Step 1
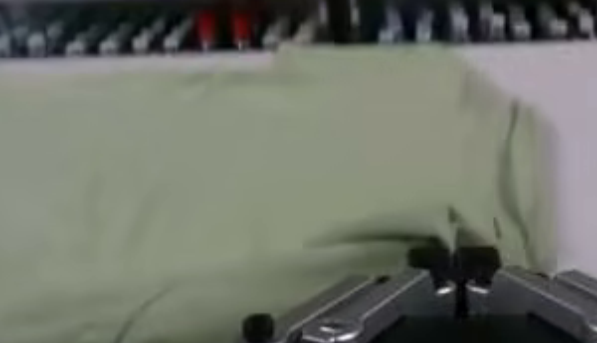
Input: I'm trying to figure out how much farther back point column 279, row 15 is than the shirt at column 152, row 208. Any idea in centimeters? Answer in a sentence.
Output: The distance from the camera to point column 279, row 15 exceeds that to the shirt at column 152, row 208 by 113.6 centimetres.
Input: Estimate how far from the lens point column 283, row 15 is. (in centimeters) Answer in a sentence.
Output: Point column 283, row 15 has a depth from the camera of 160.3 centimetres.
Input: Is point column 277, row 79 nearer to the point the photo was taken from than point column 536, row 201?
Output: no
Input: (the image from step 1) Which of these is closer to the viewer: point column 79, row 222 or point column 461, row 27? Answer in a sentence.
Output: Of point column 79, row 222 and point column 461, row 27, the camera is closer to point column 79, row 222.
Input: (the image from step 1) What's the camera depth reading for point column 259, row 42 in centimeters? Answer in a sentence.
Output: The picture puts point column 259, row 42 at a depth of 149.5 centimetres.
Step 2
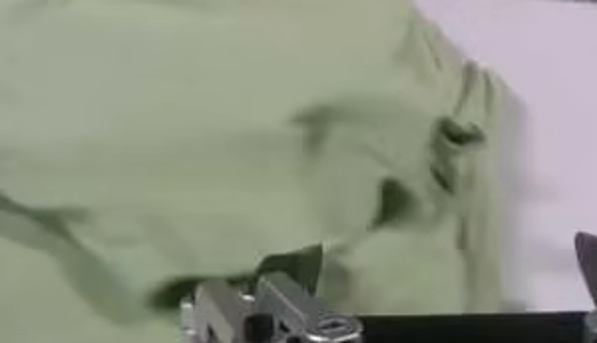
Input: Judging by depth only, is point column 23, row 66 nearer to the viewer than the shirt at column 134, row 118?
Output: no
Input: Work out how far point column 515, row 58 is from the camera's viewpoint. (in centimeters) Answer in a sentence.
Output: The camera is separated from point column 515, row 58 by 41.0 centimetres.
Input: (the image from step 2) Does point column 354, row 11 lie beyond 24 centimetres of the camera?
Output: yes
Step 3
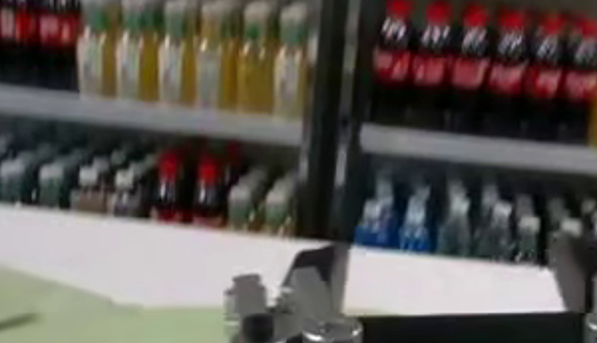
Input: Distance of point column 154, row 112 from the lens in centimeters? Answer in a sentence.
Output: The estimated depth of point column 154, row 112 from the camera is 125.5 centimetres.
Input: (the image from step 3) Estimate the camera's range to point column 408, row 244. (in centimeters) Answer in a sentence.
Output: Relative to the camera, point column 408, row 244 sits at a depth of 123.2 centimetres.
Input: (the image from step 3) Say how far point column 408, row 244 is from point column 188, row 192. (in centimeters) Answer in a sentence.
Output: The real-world distance between point column 408, row 244 and point column 188, row 192 is approximately 43.1 centimetres.
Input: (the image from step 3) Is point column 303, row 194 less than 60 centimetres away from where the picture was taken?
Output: no
